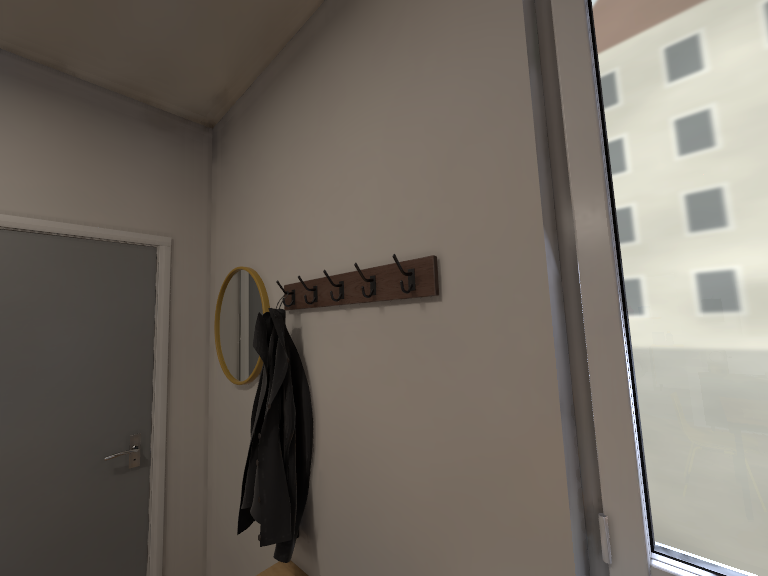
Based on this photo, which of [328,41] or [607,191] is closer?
[607,191]

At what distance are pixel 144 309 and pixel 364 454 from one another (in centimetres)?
136.9

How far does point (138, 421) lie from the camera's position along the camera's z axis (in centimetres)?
156.0

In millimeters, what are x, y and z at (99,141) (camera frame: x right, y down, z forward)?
(-1357, -699, 1555)

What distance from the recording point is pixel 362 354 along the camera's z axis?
979 millimetres

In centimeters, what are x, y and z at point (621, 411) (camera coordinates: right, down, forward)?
(43.5, 22.6, 59.7)

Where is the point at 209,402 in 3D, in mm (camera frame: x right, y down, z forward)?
(-953, 625, 1780)

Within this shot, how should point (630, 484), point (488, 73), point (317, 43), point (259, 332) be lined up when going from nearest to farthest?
point (630, 484)
point (488, 73)
point (259, 332)
point (317, 43)

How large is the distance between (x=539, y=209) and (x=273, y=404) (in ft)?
3.196

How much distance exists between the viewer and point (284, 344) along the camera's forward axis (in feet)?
3.662

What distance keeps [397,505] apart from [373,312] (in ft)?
1.692

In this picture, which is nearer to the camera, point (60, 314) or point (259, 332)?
point (259, 332)

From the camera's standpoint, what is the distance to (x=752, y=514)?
1.592 m

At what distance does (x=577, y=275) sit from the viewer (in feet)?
2.216

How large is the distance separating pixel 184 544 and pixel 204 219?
1699mm

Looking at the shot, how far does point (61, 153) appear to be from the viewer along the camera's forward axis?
1454 mm

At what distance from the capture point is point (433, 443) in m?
0.795

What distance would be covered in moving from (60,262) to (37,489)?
924 millimetres

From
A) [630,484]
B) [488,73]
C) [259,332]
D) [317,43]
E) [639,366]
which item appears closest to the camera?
[630,484]

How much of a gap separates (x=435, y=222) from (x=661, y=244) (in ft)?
5.915

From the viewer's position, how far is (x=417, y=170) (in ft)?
2.850

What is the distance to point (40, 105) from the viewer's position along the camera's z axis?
55.89 inches

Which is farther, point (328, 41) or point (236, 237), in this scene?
point (236, 237)
